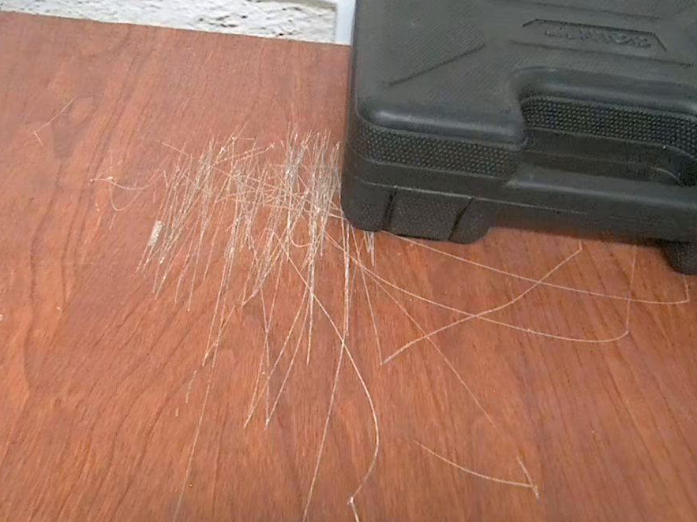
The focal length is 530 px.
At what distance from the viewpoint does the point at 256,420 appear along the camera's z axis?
0.644 feet

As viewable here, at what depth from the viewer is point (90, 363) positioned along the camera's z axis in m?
0.202

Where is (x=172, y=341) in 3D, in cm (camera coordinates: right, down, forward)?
(-7.5, 3.2, 21.4)

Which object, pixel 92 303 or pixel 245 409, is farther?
pixel 92 303

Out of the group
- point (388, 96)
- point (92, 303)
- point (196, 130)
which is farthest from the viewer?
point (196, 130)

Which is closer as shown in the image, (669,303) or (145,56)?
(669,303)

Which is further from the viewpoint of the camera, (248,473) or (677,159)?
(677,159)

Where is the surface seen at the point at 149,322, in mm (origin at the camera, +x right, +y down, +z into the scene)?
(-86, 25, 219)

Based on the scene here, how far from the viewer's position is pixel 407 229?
0.891ft

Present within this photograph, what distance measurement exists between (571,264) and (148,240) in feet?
0.688

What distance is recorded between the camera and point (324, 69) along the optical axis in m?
0.385

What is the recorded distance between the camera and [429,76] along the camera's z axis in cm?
25.9

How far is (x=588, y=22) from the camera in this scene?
32.1cm

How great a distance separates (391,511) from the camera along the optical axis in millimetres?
182

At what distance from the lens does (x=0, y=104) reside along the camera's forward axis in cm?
31.0

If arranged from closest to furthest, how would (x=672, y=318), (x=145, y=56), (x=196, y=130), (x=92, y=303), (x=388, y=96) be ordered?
(x=92, y=303)
(x=388, y=96)
(x=672, y=318)
(x=196, y=130)
(x=145, y=56)

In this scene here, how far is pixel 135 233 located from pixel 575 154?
22.3cm

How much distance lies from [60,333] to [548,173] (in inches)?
8.91

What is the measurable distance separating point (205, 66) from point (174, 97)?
4.1 centimetres

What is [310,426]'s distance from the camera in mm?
199

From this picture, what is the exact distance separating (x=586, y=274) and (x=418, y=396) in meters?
0.117

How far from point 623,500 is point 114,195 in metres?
0.260

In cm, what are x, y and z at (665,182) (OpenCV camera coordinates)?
(15.9, -3.5, 29.2)
